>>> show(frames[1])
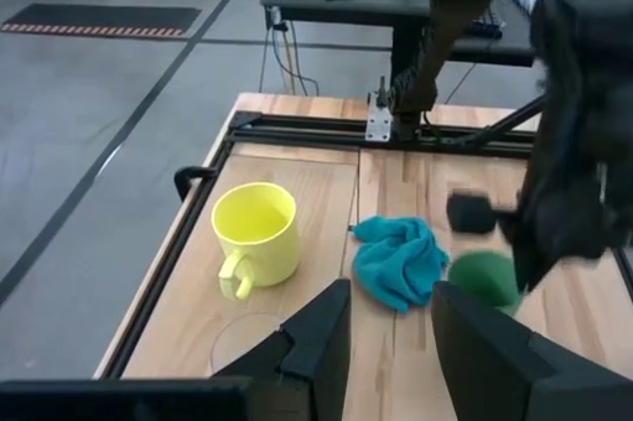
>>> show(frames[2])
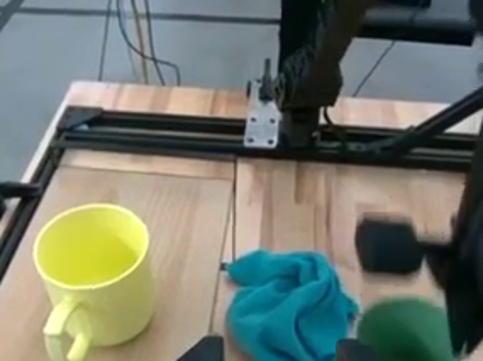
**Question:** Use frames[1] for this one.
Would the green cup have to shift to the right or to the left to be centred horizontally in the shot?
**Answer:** Left

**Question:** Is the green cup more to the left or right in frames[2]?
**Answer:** Right

